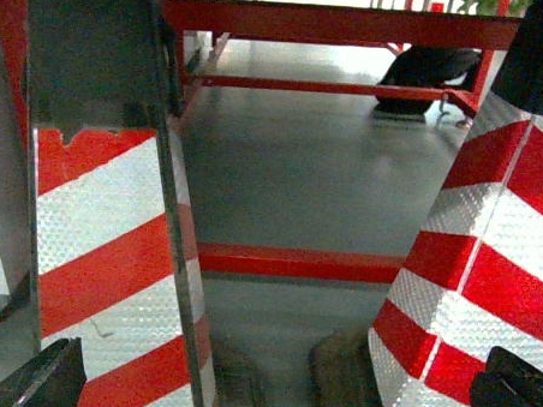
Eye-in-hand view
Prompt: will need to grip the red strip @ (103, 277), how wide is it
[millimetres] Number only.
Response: 53

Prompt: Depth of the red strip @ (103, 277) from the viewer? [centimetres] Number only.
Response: 43.3

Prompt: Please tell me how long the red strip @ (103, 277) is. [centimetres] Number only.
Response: 13.5

